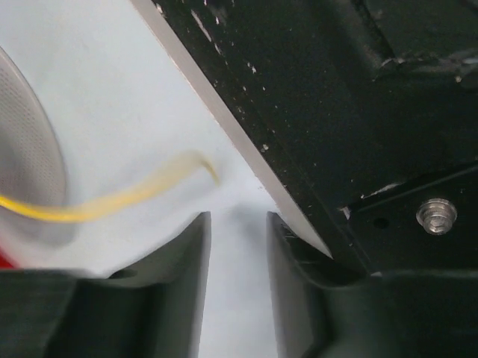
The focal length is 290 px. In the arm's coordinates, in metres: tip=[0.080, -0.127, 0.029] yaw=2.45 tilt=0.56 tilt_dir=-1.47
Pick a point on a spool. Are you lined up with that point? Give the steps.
Spool: pixel (29, 149)
Spot straight below the gripper: (252, 197)
Gap right in the picture ≈ -0.196 m
Gap up in the picture ≈ -0.002 m
Picture right, in the arm's axes = (cos(yaw), sin(yaw)) = (cos(2.45), sin(2.45)) = (-0.770, 0.638)
Picture up, in the arm's axes = (-sin(yaw), cos(yaw)) = (-0.638, -0.770)
Move = gap right × picture right + gap up × picture up = -0.196 × (-0.770, 0.638) + (-0.002) × (-0.638, -0.770) = (0.152, -0.124) m
Target = tip + move = (0.080, -0.127) + (0.152, -0.124) = (0.232, -0.251) m
Distance to move = √(0.152² + (-0.124)²) = 0.196 m
Lined up (within 0.02 m)? 0.196 ≥ 0.02, so no
